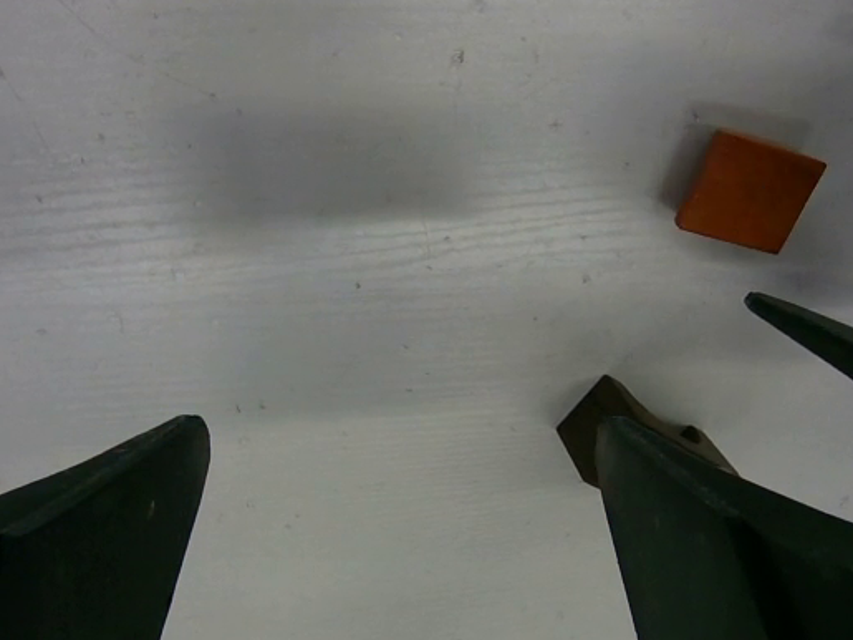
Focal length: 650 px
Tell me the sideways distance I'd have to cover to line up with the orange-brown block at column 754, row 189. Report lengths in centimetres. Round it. 11 right
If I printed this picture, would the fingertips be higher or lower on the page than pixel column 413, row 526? higher
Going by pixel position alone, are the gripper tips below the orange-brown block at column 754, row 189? yes
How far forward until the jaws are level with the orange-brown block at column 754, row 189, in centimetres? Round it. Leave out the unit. 9
